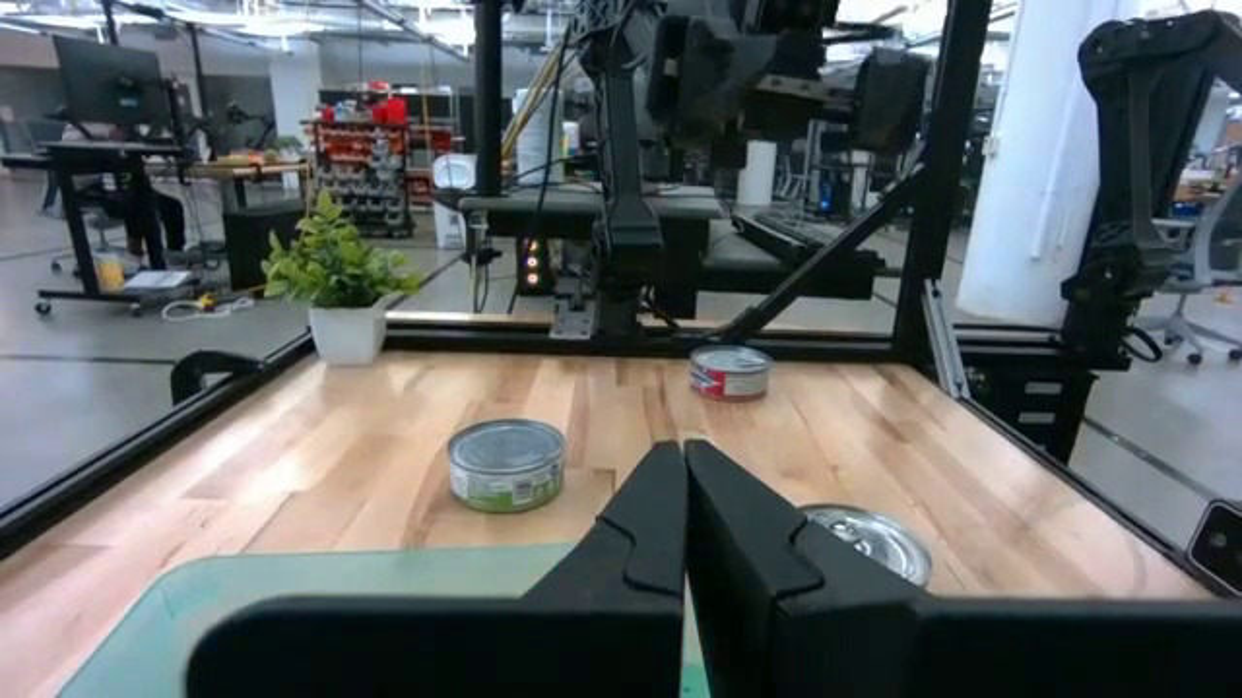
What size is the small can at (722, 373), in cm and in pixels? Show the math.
True size ≈ 7.9 cm
Opposite edges: (691, 373), (769, 373)
Apparent size = 769 - 691 = 78 px
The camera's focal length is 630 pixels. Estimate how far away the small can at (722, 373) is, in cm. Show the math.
Depth = focal length × true size / apparent size = 630 × 7.9 / 78 = 63.8 cm
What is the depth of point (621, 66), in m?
0.707
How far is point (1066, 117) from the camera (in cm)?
337.9
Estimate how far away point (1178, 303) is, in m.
4.019
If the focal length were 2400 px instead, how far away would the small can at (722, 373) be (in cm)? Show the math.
Depth = focal length × true size / apparent size = 2400 × 7.9 / 78 = 243.1 cm
